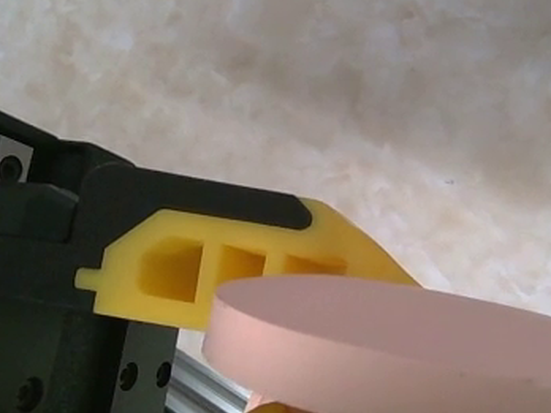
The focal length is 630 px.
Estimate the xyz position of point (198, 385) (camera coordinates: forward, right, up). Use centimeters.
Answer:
(42.0, -5.0, -11.9)

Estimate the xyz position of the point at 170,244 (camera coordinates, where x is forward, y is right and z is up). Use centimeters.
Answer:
(10.7, -1.7, -0.6)

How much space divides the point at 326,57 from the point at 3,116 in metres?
0.300

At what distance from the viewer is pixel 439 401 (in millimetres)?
60

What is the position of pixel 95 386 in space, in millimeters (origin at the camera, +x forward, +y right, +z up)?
(142, -40, -40)

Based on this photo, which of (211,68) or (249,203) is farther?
(211,68)

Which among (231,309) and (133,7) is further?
(133,7)

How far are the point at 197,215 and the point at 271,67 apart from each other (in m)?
0.328

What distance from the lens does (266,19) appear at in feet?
1.396

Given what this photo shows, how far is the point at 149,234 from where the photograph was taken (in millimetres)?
106

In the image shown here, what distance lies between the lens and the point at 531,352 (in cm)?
6.8

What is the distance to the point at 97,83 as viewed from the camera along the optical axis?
48.4cm

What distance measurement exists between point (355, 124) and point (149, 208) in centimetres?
29.6

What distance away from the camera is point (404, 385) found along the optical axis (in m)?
0.061

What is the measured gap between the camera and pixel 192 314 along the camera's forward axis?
0.104 metres

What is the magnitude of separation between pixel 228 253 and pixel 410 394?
2.02 inches

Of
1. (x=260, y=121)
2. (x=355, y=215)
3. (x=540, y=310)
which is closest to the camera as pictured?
(x=540, y=310)

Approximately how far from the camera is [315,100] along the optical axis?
40.3cm

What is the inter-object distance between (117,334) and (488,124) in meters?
0.273

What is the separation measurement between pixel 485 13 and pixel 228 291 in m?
0.334

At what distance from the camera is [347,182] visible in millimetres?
388

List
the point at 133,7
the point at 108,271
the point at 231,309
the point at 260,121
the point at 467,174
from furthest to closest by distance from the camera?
the point at 133,7, the point at 260,121, the point at 467,174, the point at 108,271, the point at 231,309

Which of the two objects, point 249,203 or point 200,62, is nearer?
point 249,203
